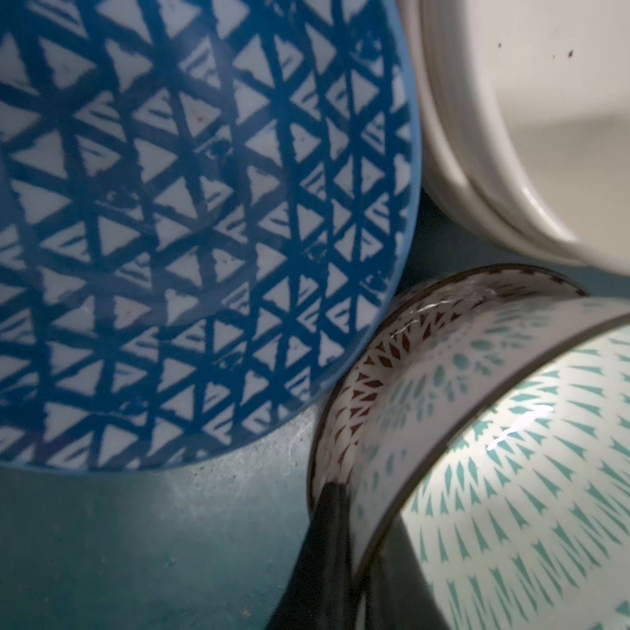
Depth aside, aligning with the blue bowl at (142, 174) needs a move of 2in left and 3in up.
